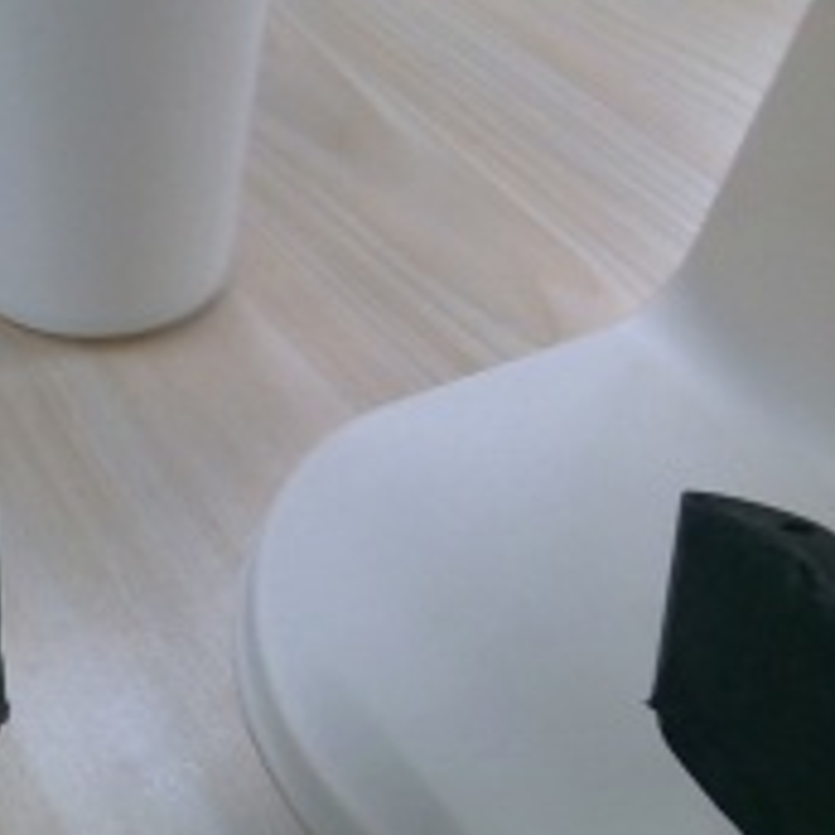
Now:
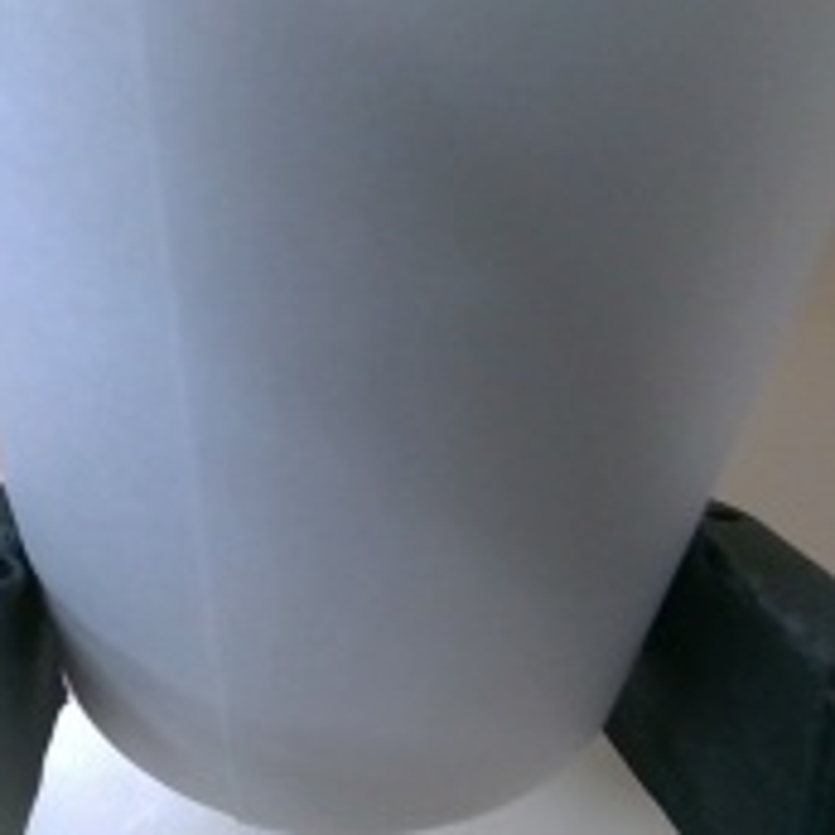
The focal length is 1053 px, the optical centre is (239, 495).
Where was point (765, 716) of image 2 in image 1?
on the gripper
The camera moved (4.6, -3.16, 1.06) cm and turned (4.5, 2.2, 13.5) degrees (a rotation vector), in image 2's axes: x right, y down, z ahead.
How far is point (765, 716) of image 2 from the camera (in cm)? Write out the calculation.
In image 1: it moves with the camera, so can't triangulate
Depth: about 7.4 cm
